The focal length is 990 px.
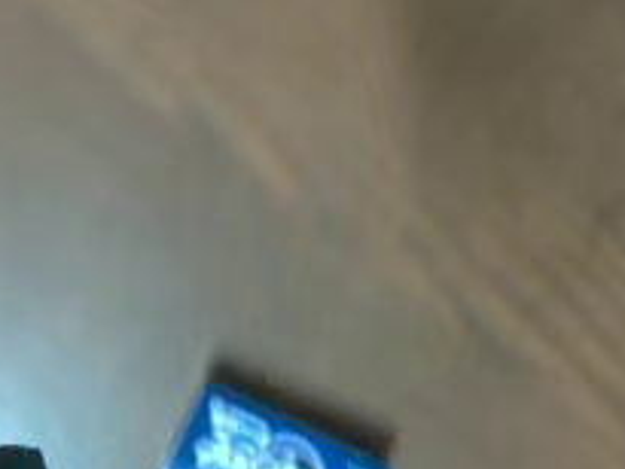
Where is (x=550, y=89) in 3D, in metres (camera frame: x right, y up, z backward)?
(0.097, 0.059, -0.396)

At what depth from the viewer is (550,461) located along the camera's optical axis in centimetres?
39.4

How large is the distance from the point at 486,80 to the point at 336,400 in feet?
0.455

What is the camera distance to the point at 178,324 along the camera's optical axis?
378 millimetres

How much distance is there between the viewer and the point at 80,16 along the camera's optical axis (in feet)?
1.229

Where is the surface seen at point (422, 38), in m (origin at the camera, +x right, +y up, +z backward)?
(0.044, 0.079, -0.390)

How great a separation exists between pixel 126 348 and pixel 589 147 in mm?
198

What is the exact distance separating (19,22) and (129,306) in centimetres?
11.4

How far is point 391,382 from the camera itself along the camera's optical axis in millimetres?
387

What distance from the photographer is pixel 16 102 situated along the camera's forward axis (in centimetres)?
37.2

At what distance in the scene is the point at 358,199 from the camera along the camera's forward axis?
0.386 m

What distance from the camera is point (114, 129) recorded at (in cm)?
37.6

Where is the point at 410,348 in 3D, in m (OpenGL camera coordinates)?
(0.038, -0.044, -0.388)

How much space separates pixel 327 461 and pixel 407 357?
0.053m

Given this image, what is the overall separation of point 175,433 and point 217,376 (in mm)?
26

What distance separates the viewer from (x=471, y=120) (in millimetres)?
392

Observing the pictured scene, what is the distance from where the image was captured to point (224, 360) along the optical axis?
38.0 centimetres

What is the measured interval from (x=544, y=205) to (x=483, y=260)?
0.111 feet
